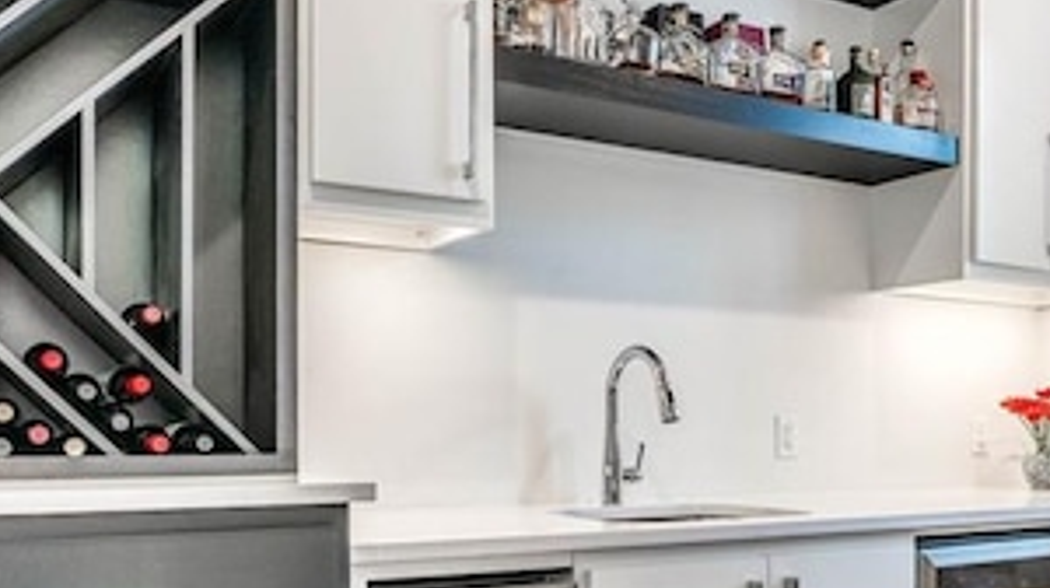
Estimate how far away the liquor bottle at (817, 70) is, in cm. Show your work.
Edges: (821, 38), (818, 109)
Actual size ≈ 17.9 cm
Size in pixels = √((821 − 818)² + (109 − 38)²) = 71 px
Focal length ≈ 1110 px
Depth = focal length × actual size ÷ size in pixels = 1110 × 17.9 ÷ 71 = 279.8 cm
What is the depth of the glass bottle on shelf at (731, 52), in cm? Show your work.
Edges: (734, 12), (734, 90)
Actual size ≈ 18.2 cm
Size in pixels = 90 − 12 = 78 px
Depth = focal length × actual size ÷ size in pixels = 1110 × 18.2 ÷ 78 = 259.0 cm
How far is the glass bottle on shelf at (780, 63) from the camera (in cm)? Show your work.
Edges: (783, 26), (781, 98)
Actual size ≈ 17.5 cm
Size in pixels = √((783 − 781)² + (98 − 26)²) = 72 px
Depth = focal length × actual size ÷ size in pixels = 1110 × 17.5 ÷ 72 = 269.8 cm
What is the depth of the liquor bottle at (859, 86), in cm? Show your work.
Edges: (860, 46), (857, 116)
Actual size ≈ 17.9 cm
Size in pixels = √((860 − 857)² + (116 − 46)²) = 70 px
Depth = focal length × actual size ÷ size in pixels = 1110 × 17.9 ÷ 70 = 283.8 cm
